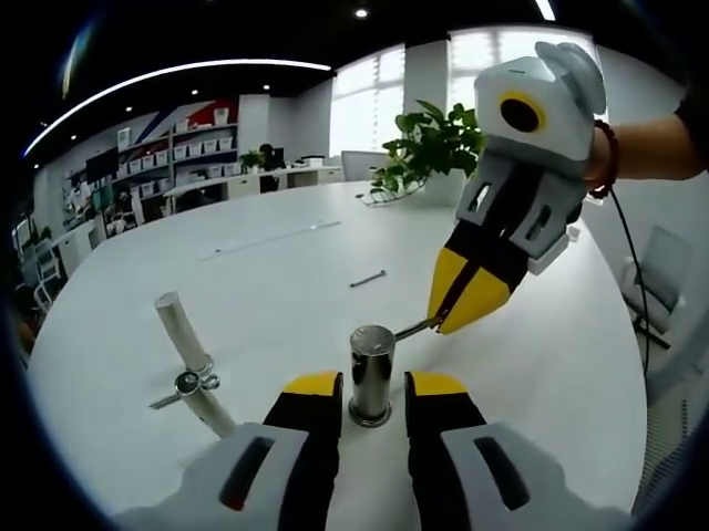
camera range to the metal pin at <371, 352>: 3.7 inches
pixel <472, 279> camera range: 4.9 inches
